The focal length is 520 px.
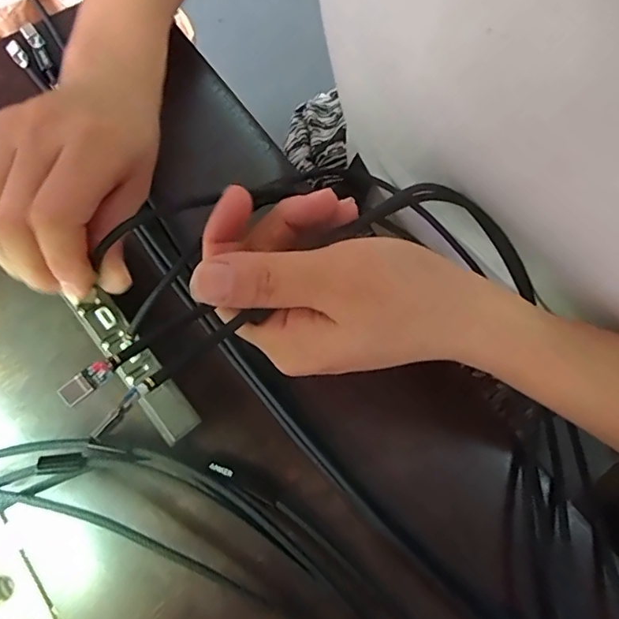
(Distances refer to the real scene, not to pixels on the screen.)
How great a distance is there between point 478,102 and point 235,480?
0.673 feet

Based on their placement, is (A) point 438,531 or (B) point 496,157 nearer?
(B) point 496,157

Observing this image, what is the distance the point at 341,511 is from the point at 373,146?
0.19 meters

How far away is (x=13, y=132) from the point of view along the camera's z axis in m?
0.20

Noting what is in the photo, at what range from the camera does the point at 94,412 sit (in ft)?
0.87

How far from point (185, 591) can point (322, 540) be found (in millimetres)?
68

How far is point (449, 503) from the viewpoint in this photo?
0.918 feet

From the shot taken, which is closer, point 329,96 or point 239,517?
point 239,517

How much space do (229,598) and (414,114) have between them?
0.24 meters

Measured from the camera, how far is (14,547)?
0.818 ft

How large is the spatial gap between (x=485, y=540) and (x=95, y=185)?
0.816ft

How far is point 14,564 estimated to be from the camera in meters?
0.25

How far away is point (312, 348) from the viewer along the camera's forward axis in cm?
19.6

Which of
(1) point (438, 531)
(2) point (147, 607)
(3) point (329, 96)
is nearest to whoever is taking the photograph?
(2) point (147, 607)

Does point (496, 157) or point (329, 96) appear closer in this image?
point (496, 157)

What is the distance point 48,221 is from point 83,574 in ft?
0.55

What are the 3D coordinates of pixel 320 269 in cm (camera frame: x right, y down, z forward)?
(0.4, -1.5, 19.2)

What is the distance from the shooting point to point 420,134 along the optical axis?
25.3cm

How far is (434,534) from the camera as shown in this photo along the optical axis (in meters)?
0.27

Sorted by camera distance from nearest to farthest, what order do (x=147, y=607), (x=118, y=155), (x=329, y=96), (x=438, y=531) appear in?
(x=118, y=155) < (x=147, y=607) < (x=438, y=531) < (x=329, y=96)

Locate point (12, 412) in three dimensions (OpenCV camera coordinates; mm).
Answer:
(-151, 52, 261)

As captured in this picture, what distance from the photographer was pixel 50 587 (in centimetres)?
24.7

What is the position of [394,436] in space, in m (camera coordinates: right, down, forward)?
(0.044, 0.067, 0.287)
